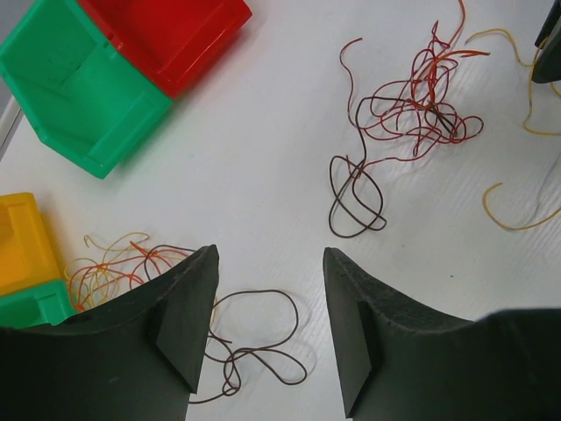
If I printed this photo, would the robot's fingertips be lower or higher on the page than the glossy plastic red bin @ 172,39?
lower
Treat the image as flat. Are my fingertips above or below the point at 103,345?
above
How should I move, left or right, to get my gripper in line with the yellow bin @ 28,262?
left
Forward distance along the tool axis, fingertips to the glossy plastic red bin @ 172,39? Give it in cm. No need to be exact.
32
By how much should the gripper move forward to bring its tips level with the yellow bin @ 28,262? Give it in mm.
117
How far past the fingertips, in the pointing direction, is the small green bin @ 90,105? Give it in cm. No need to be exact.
29
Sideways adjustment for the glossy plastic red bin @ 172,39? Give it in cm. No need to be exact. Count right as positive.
-12
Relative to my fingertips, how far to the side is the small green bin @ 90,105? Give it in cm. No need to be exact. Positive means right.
-23
